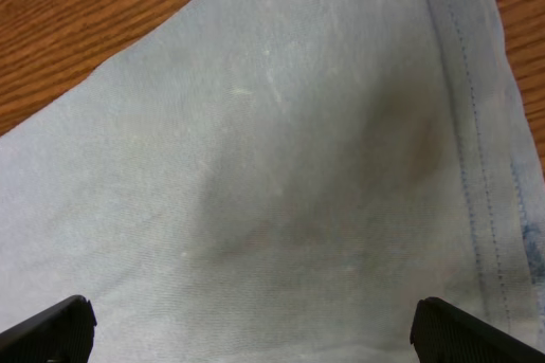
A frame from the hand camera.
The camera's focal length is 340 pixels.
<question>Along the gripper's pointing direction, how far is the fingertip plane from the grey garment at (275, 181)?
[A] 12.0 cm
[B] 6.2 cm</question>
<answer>[B]</answer>
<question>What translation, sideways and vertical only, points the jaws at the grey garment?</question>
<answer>0.9 cm right / 1.4 cm up</answer>
